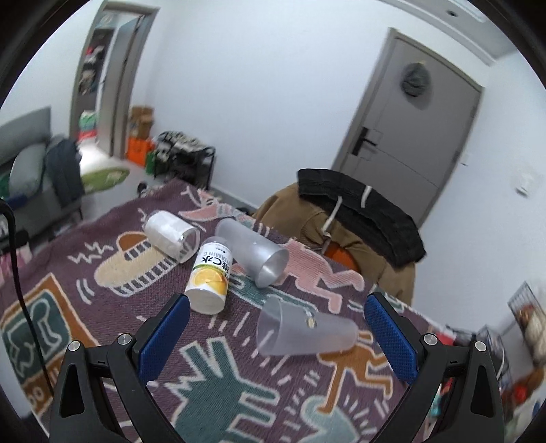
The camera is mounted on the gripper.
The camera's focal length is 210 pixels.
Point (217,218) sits 48cm from the camera.
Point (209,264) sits 30cm from the camera.
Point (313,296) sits 41cm from the camera.
